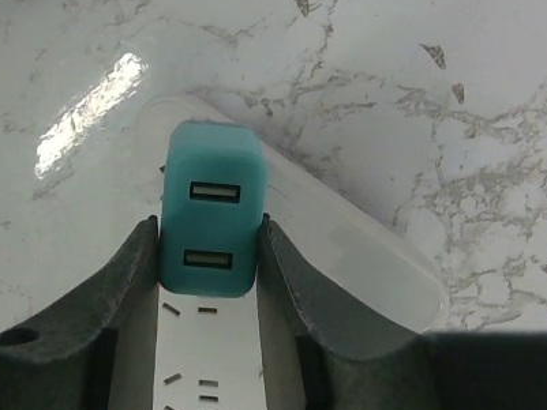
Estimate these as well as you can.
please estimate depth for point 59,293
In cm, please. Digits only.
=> 23.1
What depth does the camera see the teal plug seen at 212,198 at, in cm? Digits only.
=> 13.3
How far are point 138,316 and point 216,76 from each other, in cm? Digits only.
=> 15.4
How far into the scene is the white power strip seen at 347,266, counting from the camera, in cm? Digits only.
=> 20.6
